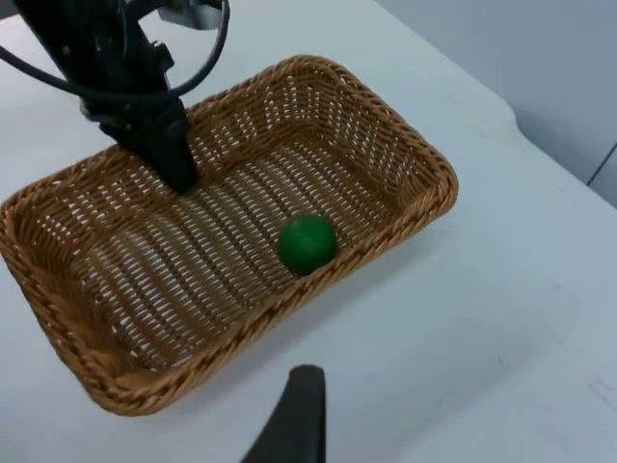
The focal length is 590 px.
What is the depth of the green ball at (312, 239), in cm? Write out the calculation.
Actual span ~ 5.4 cm
Opposite edges: (280, 259), (332, 228)
Span in the image = sqrt((332 - 280)**2 + (259 - 228)**2) = 61 px
Distance = focal length * actual span / span in the image = 590 * 5.4 / 61 = 52.2 cm
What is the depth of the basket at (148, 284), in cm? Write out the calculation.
Actual span ~ 33.7 cm
Opposite edges: (44, 330), (387, 105)
Span in the image = sqrt((387 - 44)**2 + (330 - 105)**2) = 410 px
Distance = focal length * actual span / span in the image = 590 * 33.7 / 410 = 48.5 cm
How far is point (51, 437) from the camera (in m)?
0.47
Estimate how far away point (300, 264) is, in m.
0.51
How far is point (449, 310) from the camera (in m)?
0.57
